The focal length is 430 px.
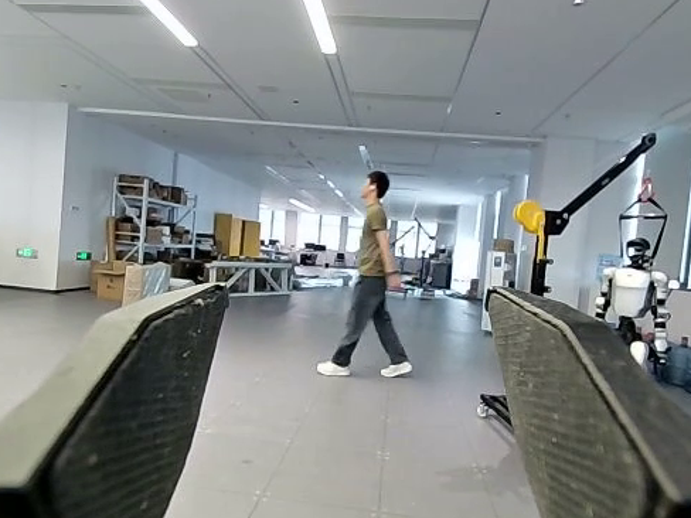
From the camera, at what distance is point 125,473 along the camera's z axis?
0.211 feet

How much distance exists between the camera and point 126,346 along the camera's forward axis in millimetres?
65

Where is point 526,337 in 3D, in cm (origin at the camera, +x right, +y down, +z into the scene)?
(3.4, 1.5, 8.0)

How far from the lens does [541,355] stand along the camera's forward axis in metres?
0.073

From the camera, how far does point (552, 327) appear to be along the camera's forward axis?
70 mm

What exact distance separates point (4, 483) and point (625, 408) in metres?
0.073

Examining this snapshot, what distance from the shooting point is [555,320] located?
0.230ft

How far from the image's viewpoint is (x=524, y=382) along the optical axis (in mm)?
80

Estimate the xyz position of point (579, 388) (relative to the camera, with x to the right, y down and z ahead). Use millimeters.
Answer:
(34, 19, 61)

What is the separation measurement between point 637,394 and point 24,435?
0.252ft

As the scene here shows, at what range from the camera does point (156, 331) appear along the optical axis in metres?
0.070

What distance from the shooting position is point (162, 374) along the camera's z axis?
0.072 m

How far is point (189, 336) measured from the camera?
0.264 feet

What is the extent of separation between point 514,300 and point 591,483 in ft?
0.118

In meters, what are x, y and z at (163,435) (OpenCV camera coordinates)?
(-0.030, 0.029, 0.073)

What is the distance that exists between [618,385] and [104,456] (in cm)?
7.0
